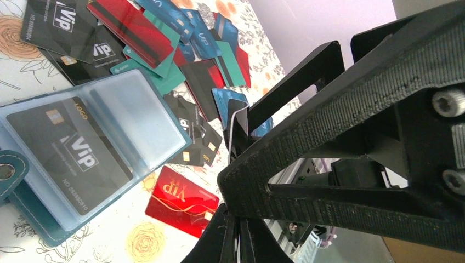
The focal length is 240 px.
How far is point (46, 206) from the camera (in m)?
0.157
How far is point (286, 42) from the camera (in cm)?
64.5
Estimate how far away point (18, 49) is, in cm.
19.0
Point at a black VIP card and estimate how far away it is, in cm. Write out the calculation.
Location: (57, 128)
Opposite edges: (41, 106), (108, 197)
Span in the image = √((108 − 41)² + (197 − 106)²) = 113 px
Actual span ≈ 8.5 cm
Distance = focal length × actual span ÷ span in the image = 240 × 8.5 ÷ 113 = 18.1 cm
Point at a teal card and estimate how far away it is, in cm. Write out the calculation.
Location: (225, 61)
Opposite edges: (216, 41), (237, 85)
Span in the image = √((237 − 216)² + (85 − 41)²) = 49 px
Actual span ≈ 8.3 cm
Distance = focal length × actual span ÷ span in the image = 240 × 8.3 ÷ 49 = 40.7 cm
